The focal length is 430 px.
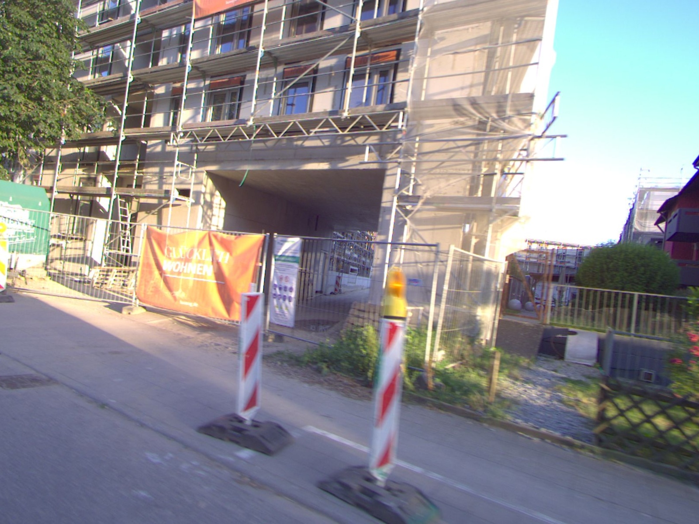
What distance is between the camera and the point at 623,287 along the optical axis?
11.5m

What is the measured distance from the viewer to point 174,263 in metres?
9.21

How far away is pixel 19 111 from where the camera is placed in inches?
475

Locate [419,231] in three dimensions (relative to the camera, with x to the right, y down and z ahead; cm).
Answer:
(164, -70, 1028)

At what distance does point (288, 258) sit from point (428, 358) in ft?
10.5

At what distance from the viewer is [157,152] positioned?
618 inches

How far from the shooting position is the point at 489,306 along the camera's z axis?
8.57 meters

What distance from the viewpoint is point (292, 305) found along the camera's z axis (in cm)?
785

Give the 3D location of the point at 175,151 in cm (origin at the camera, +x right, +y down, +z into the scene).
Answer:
(-617, -376, 1517)

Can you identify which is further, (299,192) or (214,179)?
(299,192)

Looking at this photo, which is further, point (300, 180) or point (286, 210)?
point (286, 210)

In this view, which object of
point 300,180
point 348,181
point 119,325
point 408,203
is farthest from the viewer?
point 300,180

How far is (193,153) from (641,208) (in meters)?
42.5

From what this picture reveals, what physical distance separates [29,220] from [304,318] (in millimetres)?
8220

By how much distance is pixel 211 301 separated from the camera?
8695mm

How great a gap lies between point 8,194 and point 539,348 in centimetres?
1355

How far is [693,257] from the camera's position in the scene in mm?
28184

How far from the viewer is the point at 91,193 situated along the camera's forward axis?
15.6m

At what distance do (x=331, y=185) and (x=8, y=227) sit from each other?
8878 millimetres

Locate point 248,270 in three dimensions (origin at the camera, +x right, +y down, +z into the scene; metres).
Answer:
(-1.99, 0.17, 8.40)

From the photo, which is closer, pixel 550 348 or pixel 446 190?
pixel 446 190

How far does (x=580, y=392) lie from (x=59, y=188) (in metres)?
18.8

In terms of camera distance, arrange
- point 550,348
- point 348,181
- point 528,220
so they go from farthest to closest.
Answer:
point 348,181 > point 550,348 > point 528,220
